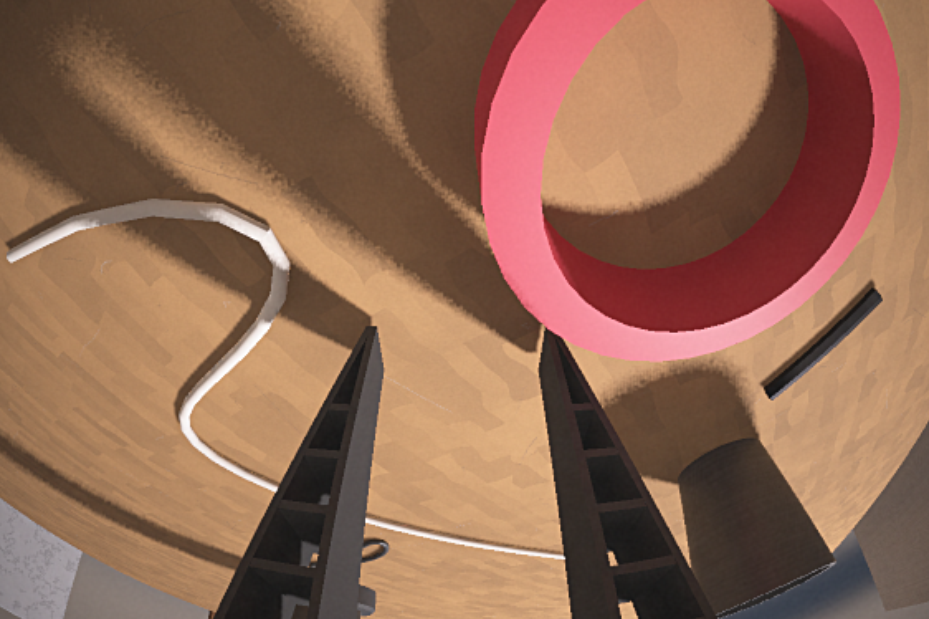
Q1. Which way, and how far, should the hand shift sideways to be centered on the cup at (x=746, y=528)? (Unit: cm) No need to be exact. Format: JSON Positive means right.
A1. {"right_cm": 12}

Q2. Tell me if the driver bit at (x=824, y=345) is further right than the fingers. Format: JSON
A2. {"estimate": true}

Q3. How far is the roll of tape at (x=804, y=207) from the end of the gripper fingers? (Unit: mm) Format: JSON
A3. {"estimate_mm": 100}

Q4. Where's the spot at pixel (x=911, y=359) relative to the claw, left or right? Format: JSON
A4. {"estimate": "right"}

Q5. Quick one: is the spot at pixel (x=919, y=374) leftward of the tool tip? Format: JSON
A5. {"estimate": false}

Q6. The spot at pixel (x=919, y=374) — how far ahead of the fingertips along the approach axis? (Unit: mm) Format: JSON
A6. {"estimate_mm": 14}

